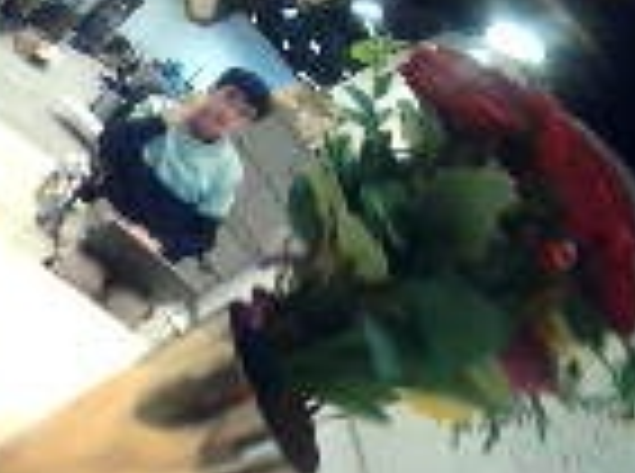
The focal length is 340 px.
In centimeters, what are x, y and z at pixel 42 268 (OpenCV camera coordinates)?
(-36.8, 1.2, 38.5)

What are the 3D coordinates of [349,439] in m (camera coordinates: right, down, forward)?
(0.216, 0.853, 1.478)

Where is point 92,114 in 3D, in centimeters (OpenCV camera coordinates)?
(-202.2, -146.6, 321.7)

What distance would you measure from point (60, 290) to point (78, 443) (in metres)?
0.348

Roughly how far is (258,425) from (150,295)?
90.2 cm

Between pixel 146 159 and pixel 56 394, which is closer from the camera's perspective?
pixel 56 394

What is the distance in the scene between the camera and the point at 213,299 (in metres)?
2.478

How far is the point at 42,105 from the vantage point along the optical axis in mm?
2641

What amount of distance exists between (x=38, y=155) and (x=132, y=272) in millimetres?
1899

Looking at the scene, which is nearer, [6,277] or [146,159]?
[6,277]

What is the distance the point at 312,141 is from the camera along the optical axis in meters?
2.306

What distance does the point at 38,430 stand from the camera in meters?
0.144

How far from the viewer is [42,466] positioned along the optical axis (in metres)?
0.124

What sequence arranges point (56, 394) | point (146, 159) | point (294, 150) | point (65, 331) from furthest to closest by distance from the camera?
point (294, 150)
point (146, 159)
point (65, 331)
point (56, 394)

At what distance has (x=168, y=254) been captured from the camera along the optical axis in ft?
4.106

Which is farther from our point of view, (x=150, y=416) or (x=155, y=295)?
(x=155, y=295)

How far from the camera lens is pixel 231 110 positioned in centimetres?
113.0

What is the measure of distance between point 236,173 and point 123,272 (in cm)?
60.8

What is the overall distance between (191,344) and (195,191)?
3.736ft

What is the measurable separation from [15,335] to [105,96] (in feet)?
12.488

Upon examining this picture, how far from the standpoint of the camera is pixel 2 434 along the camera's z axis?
0.569 ft

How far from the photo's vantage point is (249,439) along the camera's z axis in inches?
5.30

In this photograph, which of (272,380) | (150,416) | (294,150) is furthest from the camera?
(294,150)
